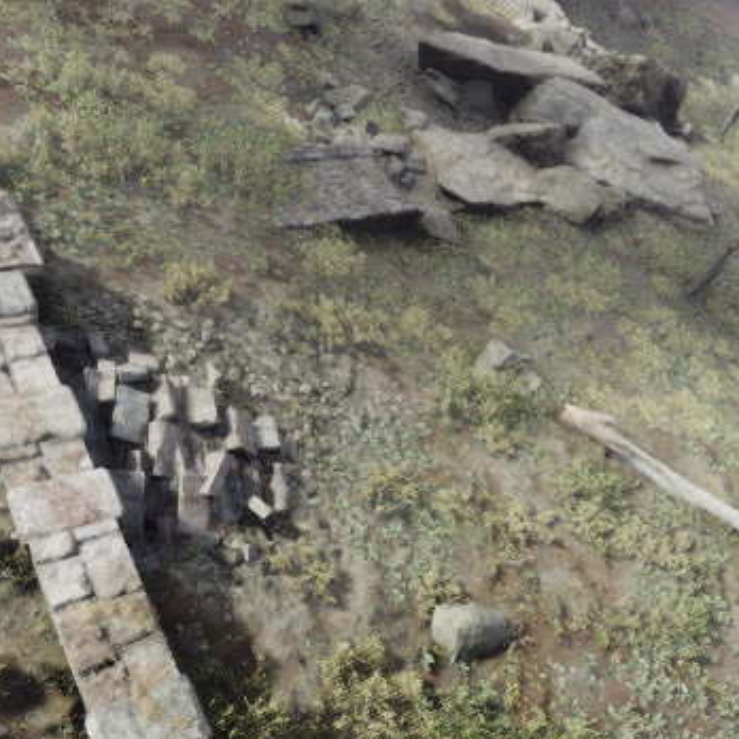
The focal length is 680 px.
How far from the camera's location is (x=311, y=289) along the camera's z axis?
12.4 m

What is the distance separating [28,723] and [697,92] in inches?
1348

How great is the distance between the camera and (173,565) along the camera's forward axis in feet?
25.3

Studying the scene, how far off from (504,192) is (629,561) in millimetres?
10259

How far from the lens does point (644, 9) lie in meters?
37.2

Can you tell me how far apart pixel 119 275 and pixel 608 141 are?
1480 cm

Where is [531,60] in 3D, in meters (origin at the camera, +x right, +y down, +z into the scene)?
(5.06, -9.11, 21.69)

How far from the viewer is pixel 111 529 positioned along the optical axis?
7.02 metres

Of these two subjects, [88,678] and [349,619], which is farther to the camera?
[349,619]

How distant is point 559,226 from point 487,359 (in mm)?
6844

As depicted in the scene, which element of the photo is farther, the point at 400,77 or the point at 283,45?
the point at 400,77

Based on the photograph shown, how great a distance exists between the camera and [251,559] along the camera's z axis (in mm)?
8213

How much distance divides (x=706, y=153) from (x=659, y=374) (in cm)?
1647

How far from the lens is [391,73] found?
20.5m

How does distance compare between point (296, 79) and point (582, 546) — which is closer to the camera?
point (582, 546)

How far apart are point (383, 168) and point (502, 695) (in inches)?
457

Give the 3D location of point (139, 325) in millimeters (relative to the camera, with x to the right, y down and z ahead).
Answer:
(-3001, -479, 9886)

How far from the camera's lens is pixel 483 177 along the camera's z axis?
17.1 meters

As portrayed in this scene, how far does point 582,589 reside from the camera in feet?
30.6

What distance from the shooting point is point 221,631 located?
7.41 metres

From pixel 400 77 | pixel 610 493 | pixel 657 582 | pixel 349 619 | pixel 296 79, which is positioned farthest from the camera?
pixel 400 77

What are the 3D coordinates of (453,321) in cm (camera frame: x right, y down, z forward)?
(170, -85, 1342)

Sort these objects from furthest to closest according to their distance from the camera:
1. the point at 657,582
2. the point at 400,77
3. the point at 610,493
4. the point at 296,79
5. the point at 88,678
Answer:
the point at 400,77 → the point at 296,79 → the point at 610,493 → the point at 657,582 → the point at 88,678
